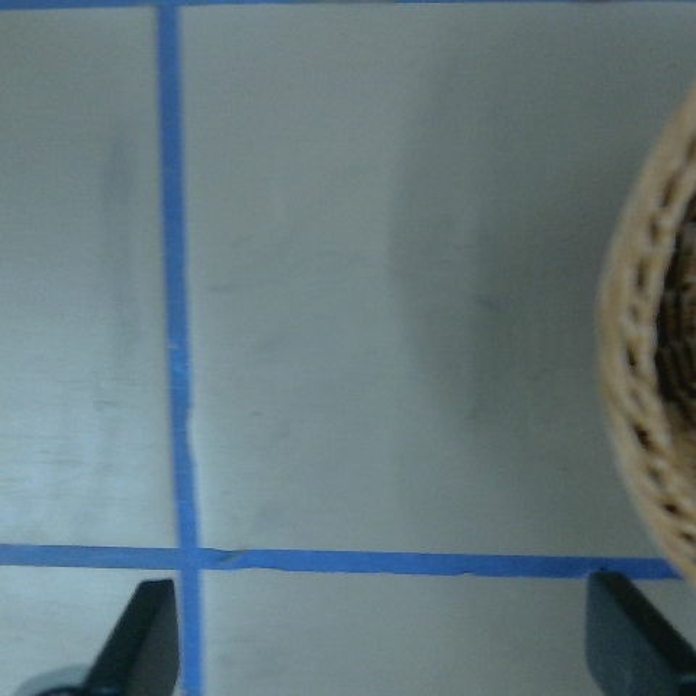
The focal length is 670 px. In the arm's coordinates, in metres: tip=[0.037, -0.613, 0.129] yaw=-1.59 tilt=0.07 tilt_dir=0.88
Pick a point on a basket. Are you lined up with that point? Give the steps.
Basket: at (693, 303)
Going straight down, the gripper lands at: (374, 469)
Error right in the image ~ 0.125 m
Error up in the image ~ 0.069 m
Image right, in the arm's axes = (cos(yaw), sin(yaw)) = (cos(-1.59), sin(-1.59)) = (-0.019, -1.000)
Image up, in the arm's axes = (-sin(yaw), cos(yaw)) = (1.000, -0.019)
Move = error right * image right + error up * image up = 0.125 * (-0.019, -1.000) + 0.069 * (1.000, -0.019) = (0.067, -0.126) m
Target = tip + move = (0.037, -0.613) + (0.067, -0.126) = (0.104, -0.739) m
Distance to move = sqrt(0.067**2 + (-0.126)**2) = 0.143 m
Lined up (within 0.02 m)? 0.143 >= 0.02, so no
